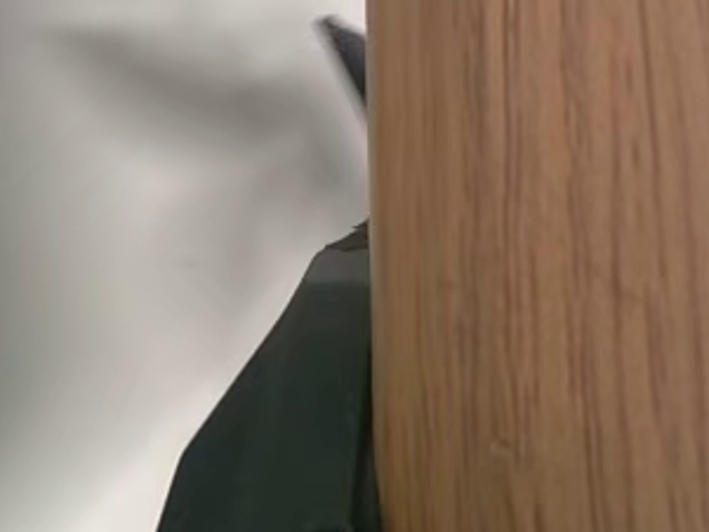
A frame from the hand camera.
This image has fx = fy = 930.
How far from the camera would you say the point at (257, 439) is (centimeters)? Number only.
6.5
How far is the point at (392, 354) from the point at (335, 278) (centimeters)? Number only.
1.8
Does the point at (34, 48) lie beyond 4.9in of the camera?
yep
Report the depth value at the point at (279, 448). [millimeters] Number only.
64
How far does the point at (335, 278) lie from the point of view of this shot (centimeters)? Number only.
7.8
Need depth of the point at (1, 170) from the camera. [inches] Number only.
8.1
